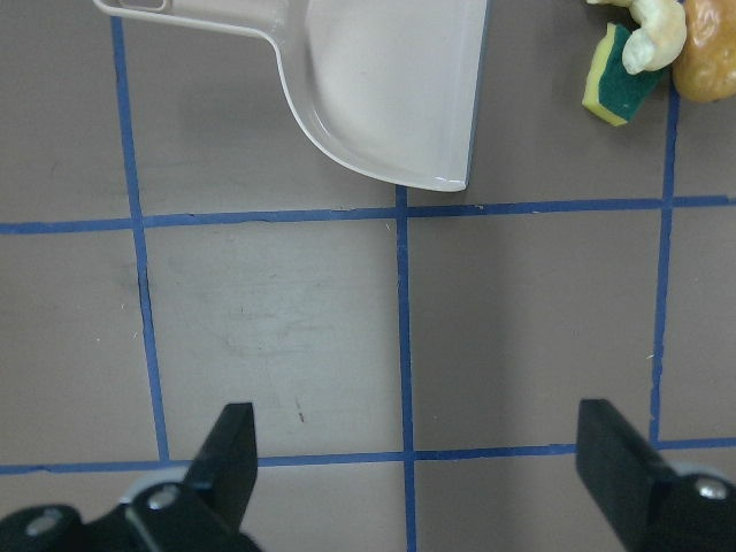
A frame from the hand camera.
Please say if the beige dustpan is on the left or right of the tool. Left
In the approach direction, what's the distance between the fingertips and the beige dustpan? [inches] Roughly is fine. 13 inches
